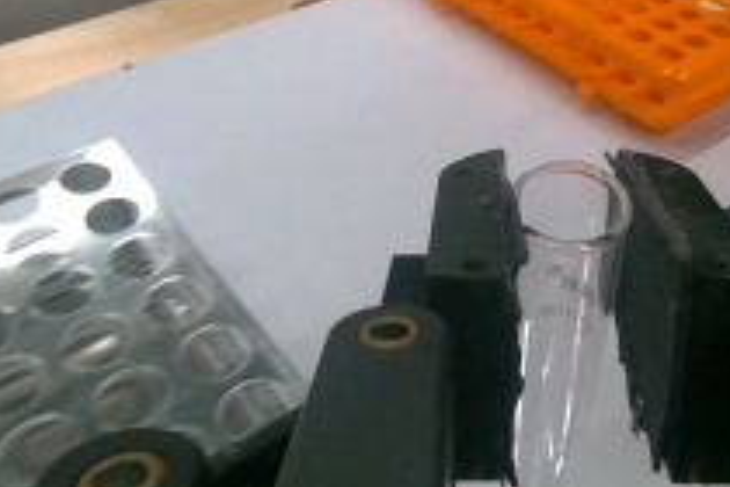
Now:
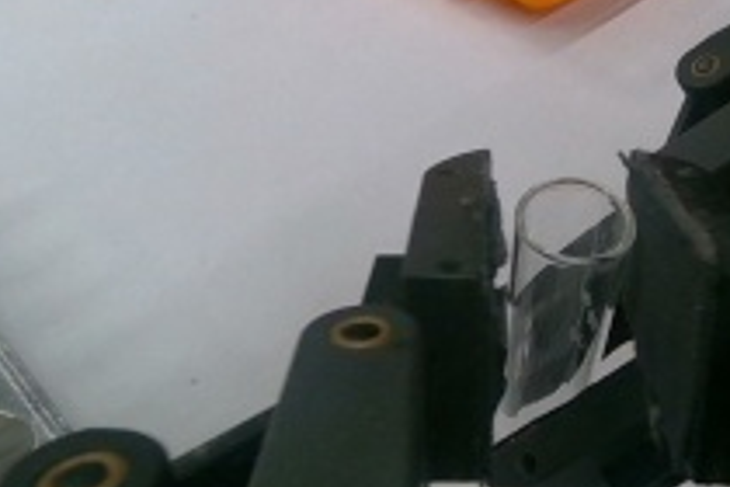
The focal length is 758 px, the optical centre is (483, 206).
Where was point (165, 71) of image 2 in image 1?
[341, 160]
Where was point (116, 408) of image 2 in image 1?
hidden
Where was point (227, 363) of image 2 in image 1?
hidden
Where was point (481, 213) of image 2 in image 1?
on the gripper
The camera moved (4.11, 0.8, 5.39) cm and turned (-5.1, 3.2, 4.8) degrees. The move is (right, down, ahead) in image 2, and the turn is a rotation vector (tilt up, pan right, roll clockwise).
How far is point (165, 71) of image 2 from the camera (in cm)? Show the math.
Match in image 1: (341, 160)
Lens distortion: small
Without the rotation = (341, 160) rotated by (5.1, -3.2, -4.8) degrees = (289, 105)
Parallax in x = 289 - 165 = 124 px
Pixels from centre = 289 - 483 = -194 px
Depth = (focal length * move right - pixels from centre * move ahead) / parallax = (758 * 4.11 - (-194) * 5.39) / 124 = (3115.38 - (-1045.66)) / 124 = 4161.04 / 124 = 33.6 cm
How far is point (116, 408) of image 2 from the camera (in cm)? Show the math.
Match in image 1: hidden, so can't triangulate
Depth: about 22.0 cm
